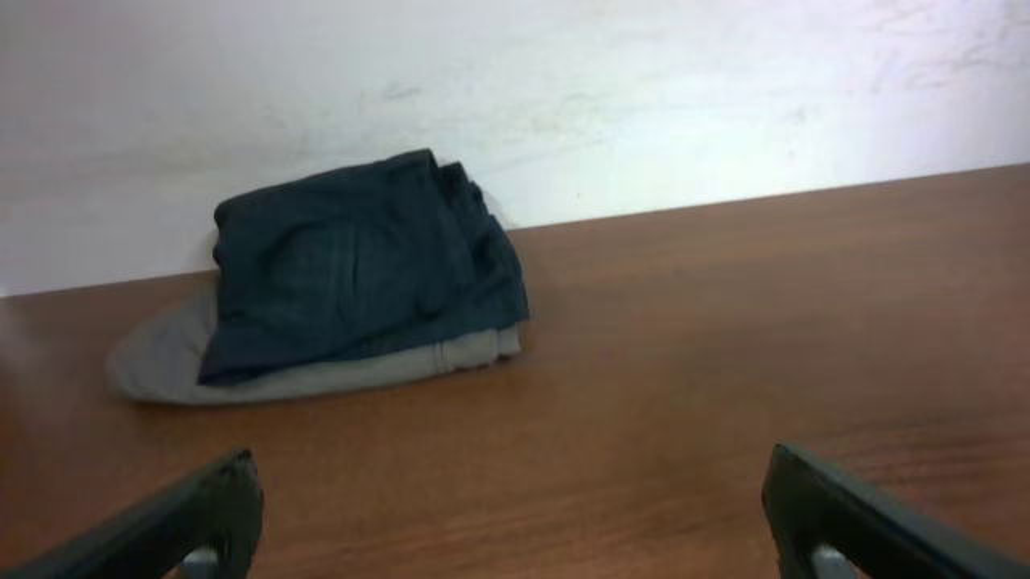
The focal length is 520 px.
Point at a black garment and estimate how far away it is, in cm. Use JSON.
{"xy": [366, 258], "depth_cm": 44.2}
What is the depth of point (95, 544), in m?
0.062
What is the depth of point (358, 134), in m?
0.562
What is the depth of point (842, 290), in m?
0.454
